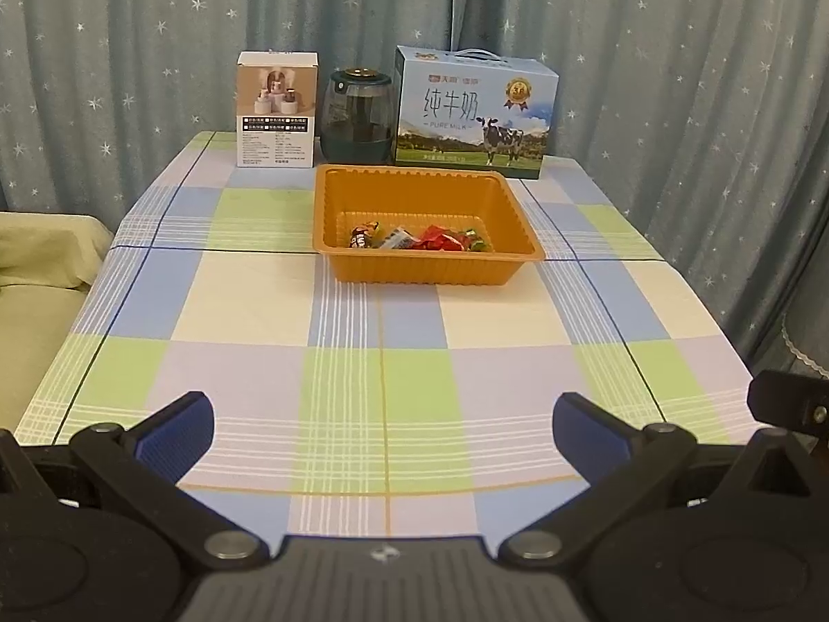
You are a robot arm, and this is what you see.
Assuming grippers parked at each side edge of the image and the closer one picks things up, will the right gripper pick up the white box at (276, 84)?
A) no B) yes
A

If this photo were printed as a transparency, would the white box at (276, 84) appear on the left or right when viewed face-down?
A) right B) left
A

